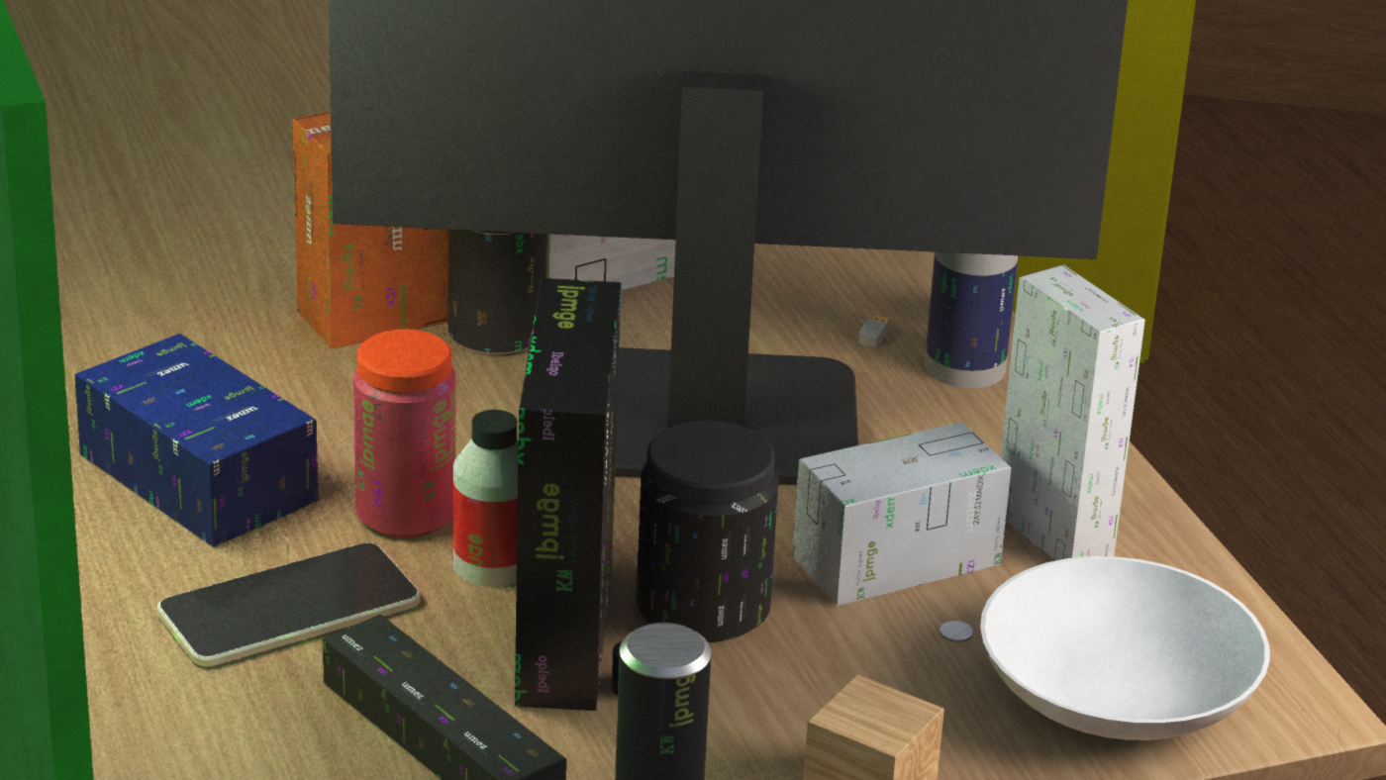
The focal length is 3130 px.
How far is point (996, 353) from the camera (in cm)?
232.9
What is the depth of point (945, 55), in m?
2.13
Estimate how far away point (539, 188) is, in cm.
218.4
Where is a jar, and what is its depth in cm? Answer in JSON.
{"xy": [707, 529], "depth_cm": 198.7}
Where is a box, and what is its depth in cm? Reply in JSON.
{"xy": [1069, 413], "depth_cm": 208.2}
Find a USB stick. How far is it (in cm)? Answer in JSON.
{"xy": [873, 331], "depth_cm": 238.6}
